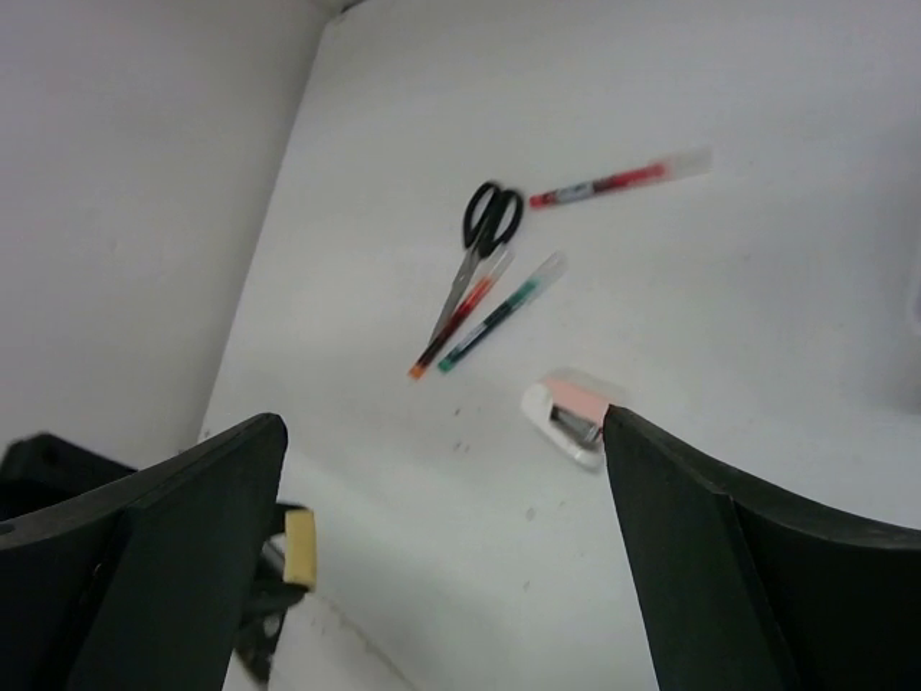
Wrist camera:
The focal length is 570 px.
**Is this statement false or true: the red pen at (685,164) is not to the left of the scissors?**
true

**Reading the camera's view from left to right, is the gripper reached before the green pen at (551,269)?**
yes

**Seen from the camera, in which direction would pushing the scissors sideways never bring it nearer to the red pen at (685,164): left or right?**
left

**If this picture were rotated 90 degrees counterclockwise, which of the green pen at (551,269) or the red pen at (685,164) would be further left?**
the red pen

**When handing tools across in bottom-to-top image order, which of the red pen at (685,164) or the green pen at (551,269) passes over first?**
the green pen

